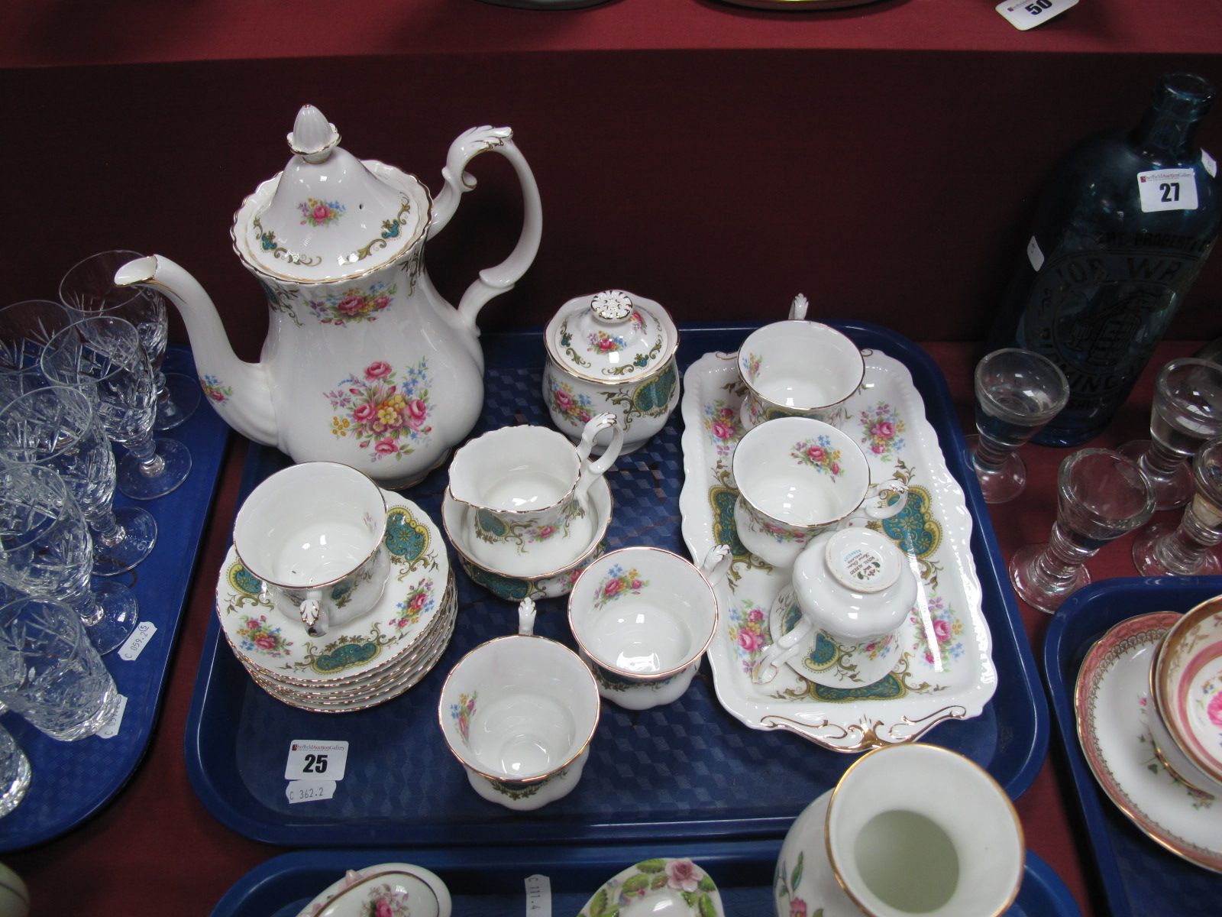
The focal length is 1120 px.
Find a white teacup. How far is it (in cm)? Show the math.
Location: (522, 717)
Endpoints: (518, 607), (522, 808)
Size in pixels = sqrt((522 - 518)**2 + (808 - 607)**2) = 201 px
Physical size ~ 10.5 cm
Depth = focal length * physical size / size in pixels = 1120 * 10.5 / 201 = 58.5 cm
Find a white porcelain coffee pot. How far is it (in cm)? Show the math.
Location: (353, 307)
Endpoints: (305, 458), (394, 168)
Size in pixels = sqrt((394 - 305)**2 + (458 - 168)**2) = 303 px
Physical size ~ 16.4 cm
Depth = focal length * physical size / size in pixels = 1120 * 16.4 / 303 = 60.6 cm
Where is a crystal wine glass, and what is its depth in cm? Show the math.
Location: (119, 401)
Endpoints: (79, 321), (168, 492)
Size in pixels = sqrt((168 - 79)**2 + (492 - 321)**2) = 193 px
Physical size ~ 11.7 cm
Depth = focal length * physical size / size in pixels = 1120 * 11.7 / 193 = 67.9 cm
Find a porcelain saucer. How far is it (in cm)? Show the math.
Location: (351, 639)
Endpoints: (234, 652), (449, 571)
Size in pixels = sqrt((449 - 234)**2 + (652 - 571)**2) = 230 px
Physical size ~ 12.3 cm
Depth = focal length * physical size / size in pixels = 1120 * 12.3 / 230 = 59.9 cm
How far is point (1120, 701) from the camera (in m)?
0.614
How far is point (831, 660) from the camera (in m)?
0.616
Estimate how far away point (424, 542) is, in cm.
63.4
